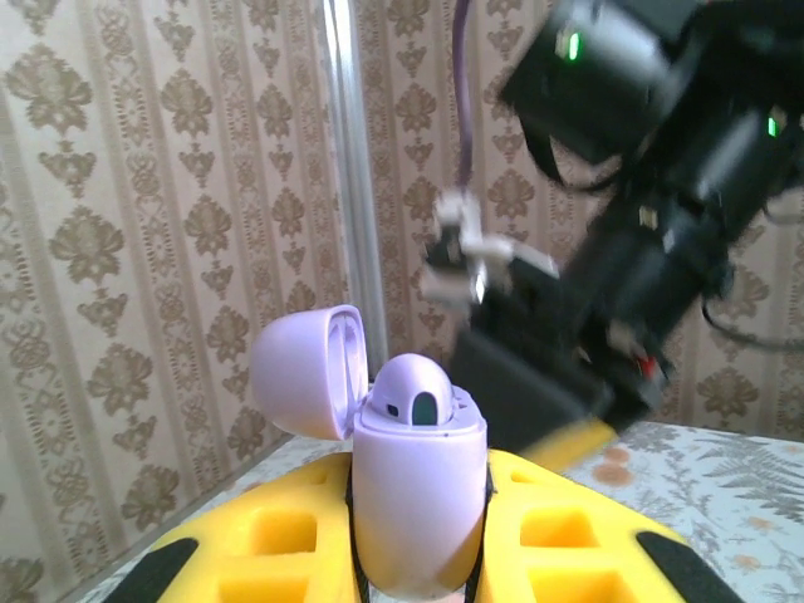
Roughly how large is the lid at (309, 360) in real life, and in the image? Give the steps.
Physical span: about 1.9 cm
Opposite edges: (309, 310), (309, 436)
Apparent span = 436 - 310 = 126 px
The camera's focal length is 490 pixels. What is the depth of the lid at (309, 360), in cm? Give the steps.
Distance from the camera = focal length * physical span / apparent span = 490 * 1.9 / 126 = 7.4 cm
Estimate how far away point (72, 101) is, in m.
0.438
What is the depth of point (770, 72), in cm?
18.9
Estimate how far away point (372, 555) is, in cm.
6.3
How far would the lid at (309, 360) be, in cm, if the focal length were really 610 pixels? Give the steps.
Distance from the camera = focal length * physical span / apparent span = 610 * 1.9 / 126 = 9.2 cm
